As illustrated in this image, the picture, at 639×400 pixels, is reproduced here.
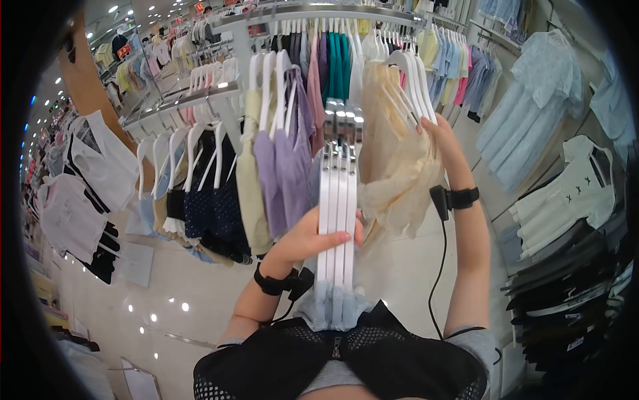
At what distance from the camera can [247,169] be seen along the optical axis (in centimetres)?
32.9

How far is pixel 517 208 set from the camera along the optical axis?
3.005 ft

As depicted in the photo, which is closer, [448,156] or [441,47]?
[448,156]

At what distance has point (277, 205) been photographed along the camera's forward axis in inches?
14.89

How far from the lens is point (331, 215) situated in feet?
0.88

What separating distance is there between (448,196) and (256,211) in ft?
1.21

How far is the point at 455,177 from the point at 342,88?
0.53 meters

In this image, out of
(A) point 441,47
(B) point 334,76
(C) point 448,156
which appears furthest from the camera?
(A) point 441,47

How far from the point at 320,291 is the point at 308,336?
7.2 centimetres

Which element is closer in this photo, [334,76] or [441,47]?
[334,76]

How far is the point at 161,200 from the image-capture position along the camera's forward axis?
0.45m

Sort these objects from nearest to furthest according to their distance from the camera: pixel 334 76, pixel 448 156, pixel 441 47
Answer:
1. pixel 448 156
2. pixel 334 76
3. pixel 441 47

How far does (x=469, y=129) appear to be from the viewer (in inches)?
63.24

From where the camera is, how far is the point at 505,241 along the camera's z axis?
1154 millimetres

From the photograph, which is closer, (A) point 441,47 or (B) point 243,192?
(B) point 243,192

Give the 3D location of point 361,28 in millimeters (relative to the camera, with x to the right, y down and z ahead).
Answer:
(491, -2640, 2457)

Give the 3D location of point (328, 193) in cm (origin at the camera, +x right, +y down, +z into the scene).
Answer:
(-0.3, 0.1, 25.7)

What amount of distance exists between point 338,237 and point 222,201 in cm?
34.9

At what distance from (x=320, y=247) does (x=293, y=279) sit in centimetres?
11.4

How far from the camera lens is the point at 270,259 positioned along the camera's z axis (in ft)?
0.94

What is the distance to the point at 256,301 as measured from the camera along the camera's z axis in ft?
1.00

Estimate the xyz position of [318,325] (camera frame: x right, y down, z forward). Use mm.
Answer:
(-18, 197, 258)

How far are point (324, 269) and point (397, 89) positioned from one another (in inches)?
20.65
